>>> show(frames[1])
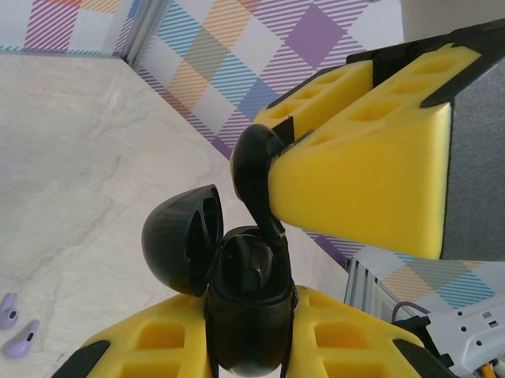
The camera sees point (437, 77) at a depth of 7.1 cm.
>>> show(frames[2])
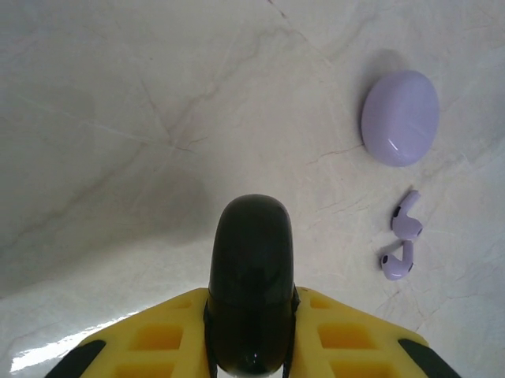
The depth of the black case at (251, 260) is 6.6 cm.
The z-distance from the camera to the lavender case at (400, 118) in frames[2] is 14.7 cm.
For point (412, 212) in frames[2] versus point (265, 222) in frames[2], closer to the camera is point (265, 222) in frames[2].
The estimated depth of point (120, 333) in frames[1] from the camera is 6.7 cm.
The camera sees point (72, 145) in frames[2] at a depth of 9.4 cm.
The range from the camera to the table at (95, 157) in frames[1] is 45.7 cm.
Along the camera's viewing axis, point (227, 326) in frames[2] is 6.5 cm out.
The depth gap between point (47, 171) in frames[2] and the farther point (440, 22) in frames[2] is 9.3 cm.
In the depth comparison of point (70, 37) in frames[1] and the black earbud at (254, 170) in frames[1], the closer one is the black earbud at (254, 170) in frames[1].
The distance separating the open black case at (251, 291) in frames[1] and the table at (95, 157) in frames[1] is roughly 45.3 cm.
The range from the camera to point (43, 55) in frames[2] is 8.7 cm.
